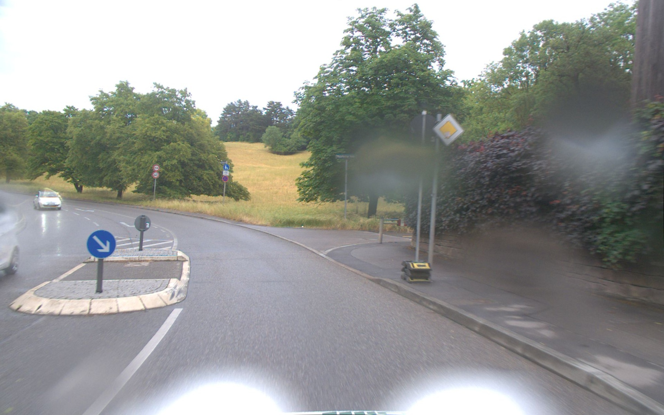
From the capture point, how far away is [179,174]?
180ft

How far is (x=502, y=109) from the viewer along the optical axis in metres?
72.7

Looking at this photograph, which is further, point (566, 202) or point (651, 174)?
point (566, 202)

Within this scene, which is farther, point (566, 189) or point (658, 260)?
point (566, 189)

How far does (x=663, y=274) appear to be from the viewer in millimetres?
7777

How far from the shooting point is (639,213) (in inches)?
309

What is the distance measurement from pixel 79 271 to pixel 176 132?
162ft

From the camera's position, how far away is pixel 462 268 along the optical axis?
12.6m

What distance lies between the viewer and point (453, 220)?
1373 centimetres

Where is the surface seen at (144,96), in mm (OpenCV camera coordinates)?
(-20110, -10744, 58291)

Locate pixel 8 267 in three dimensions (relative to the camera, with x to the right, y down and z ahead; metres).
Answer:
(-6.48, 1.19, 10.99)

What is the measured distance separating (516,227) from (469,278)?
141 centimetres

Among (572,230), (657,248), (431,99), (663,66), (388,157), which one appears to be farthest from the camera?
(431,99)

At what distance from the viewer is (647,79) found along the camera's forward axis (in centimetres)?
1581

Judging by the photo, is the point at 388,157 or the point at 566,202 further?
the point at 388,157

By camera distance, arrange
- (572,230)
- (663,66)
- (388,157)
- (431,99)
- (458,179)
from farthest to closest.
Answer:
(431,99)
(388,157)
(663,66)
(458,179)
(572,230)

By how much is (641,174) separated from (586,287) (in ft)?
7.56

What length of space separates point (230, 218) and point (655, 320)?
30562 mm

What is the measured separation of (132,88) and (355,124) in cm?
4333

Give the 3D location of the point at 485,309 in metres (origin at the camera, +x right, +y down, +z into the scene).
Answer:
(1.96, 1.34, 7.40)

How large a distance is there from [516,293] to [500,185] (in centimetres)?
336

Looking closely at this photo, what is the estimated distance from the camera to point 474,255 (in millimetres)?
13181

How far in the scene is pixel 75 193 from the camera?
7359 centimetres
